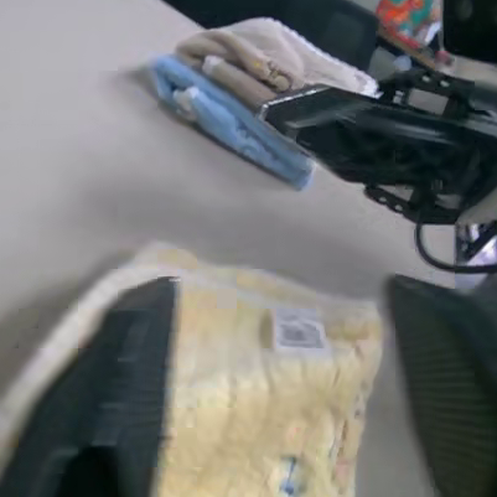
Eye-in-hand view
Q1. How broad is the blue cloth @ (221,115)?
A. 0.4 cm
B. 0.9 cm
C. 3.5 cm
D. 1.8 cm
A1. C

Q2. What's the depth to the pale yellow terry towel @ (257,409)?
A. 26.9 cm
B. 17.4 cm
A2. B

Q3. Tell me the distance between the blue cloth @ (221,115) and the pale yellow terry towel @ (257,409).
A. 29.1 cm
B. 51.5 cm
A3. A

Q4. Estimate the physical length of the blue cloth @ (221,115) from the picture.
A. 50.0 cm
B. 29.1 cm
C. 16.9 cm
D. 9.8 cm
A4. C

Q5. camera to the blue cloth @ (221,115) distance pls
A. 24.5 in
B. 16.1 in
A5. B

